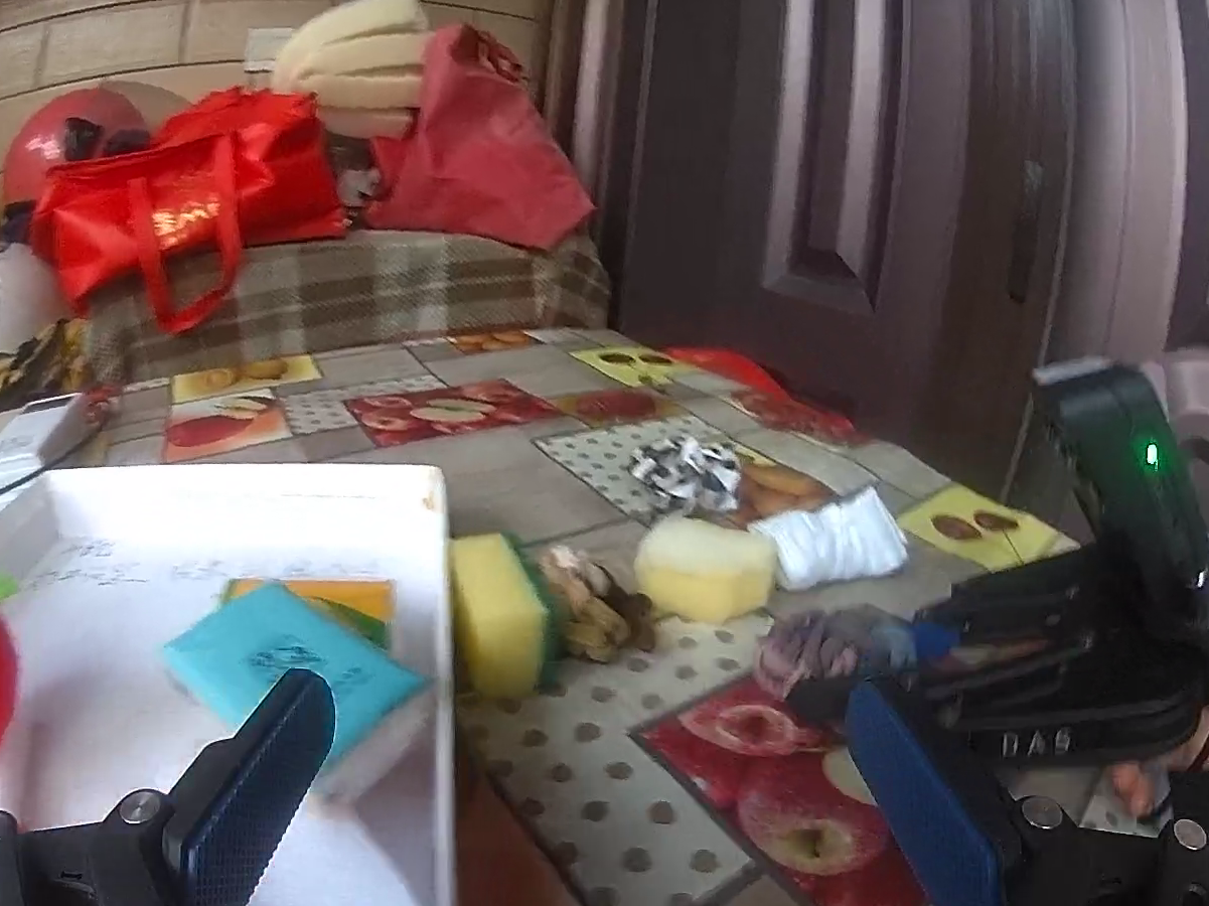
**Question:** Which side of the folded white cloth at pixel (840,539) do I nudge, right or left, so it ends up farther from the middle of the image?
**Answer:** left

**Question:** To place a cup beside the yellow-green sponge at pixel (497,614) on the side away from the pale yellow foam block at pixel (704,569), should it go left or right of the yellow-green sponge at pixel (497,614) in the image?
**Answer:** left

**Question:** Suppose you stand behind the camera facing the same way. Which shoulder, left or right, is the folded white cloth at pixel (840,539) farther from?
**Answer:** left

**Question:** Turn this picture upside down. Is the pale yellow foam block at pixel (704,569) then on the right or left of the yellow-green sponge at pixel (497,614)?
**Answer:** left

